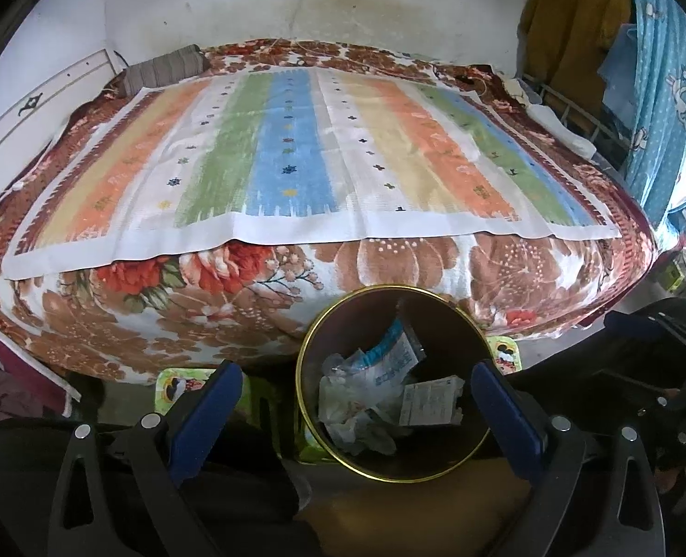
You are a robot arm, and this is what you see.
### Of the point at <309, 110> and the point at <178, 410>, which one is farther from the camera?
point at <309, 110>

### Distance of the point at <490, 312> from the lens, in m?
0.442

### Quick one: the point at <389, 53> or the point at <190, 250>, which is farther out from the camera?
point at <389, 53>

